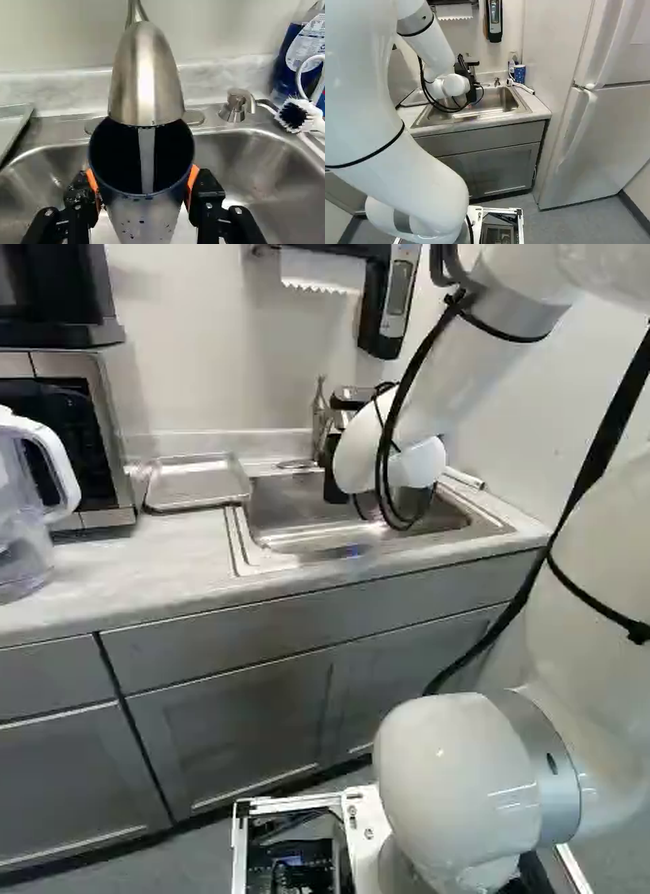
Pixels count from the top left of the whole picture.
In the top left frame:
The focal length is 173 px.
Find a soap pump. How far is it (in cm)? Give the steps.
Location: (236, 104)
Opposite edges: (232, 122), (246, 90)
Apparent size = sqrt((246 - 232)^2 + (122 - 90)^2) = 35 px
True size ≈ 7.2 cm
Distance = focal length * true size / apparent size = 173 * 7.2 / 35 = 35.6 cm
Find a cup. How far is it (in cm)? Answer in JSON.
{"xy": [142, 226], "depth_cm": 12.2}
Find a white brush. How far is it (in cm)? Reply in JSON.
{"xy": [307, 116], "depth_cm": 31.1}
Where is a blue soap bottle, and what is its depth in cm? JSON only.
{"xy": [308, 42], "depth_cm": 32.5}
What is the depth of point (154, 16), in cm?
34.8
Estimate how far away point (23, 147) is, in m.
0.342
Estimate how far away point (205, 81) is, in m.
0.418
